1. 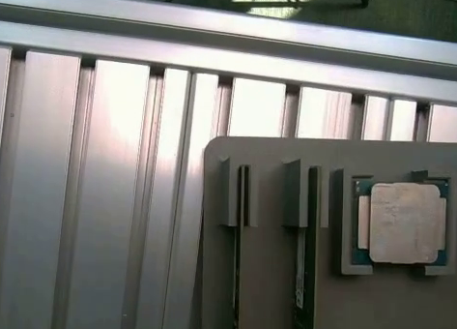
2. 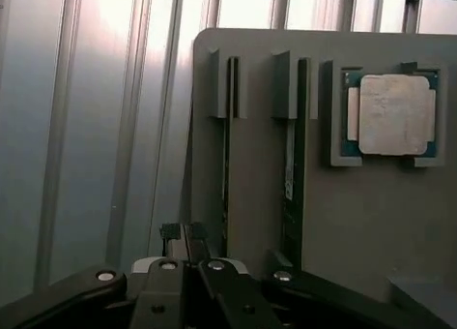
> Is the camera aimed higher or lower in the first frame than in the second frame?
higher
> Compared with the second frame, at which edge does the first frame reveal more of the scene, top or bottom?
top
